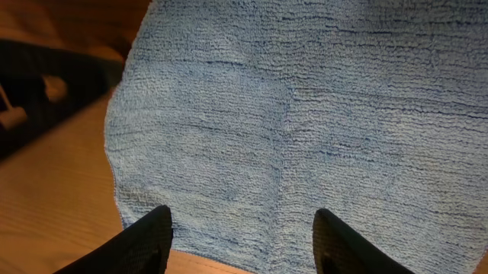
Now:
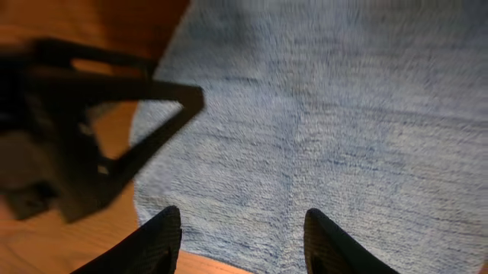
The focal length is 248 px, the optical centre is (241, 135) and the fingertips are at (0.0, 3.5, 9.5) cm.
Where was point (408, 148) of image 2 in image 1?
[406, 137]
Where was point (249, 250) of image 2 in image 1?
[238, 246]
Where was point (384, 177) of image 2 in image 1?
[380, 169]
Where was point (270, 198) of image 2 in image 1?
[258, 192]
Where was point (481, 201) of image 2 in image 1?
[482, 192]
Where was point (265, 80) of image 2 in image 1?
[250, 63]
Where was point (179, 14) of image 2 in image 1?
out of view
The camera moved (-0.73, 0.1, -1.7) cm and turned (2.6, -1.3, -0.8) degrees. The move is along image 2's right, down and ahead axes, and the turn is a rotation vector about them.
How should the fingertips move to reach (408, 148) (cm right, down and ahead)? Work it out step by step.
Same point in image 1: (406, 137)
Lens distortion: small
Corrected for the turn = (406, 137) rotated by (-2.6, 1.3, 0.8) degrees = (414, 151)
Parallax in x = 414 − 408 = 6 px, too small to triangulate
Estimated depth ≈ 17.7 cm
Right of the camera = (x − centre x) × depth ÷ focal length = (408 − 241) × 17.7 ÷ 248 = 11.9 cm
Down from the camera = (y − centre y) × depth ÷ focal length = (148 − 135) × 17.7 ÷ 248 = 0.9 cm
Offset = (right, down, depth) − fingertips = (11.9, 0.9, 17.7) − (0.0, 3.5, 9.5) = (11.9, -2.6, 8.2) cm
If I closed now, would that point be between the fingertips? no
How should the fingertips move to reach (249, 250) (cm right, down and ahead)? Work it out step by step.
Same point in image 1: (238, 246)
Lens distortion: small
Corrected for the turn = (238, 246) rotated by (-2.6, 1.3, 0.8) degrees = (242, 260)
Parallax in y = 260 − 250 = 10 px
Pixels from centre = 260 − 135 = 125 px
Depth = (focal length × move down − pixels from centre × move ahead) ÷ parallax = (248 × 0.1 − 125 × (-1.7)) ÷ 10 = (24.8 − (-212.5)) ÷ 10 = 237.3 ÷ 10 = 23.7 cm
Right of the camera = (x − centre x) × depth ÷ focal length = (249 − 241) × 23.7 ÷ 248 = 0.8 cm
Down from the camera = (y − centre y) × depth ÷ focal length = (250 − 135) × 23.7 ÷ 248 = 11.0 cm
Offset = (right, down, depth) − fingertips = (0.8, 11.0, 23.7) − (0.0, 3.5, 9.5) = (0.8, 7.5, 14.2) cm
If I closed now, would that point be between the fingertips? no
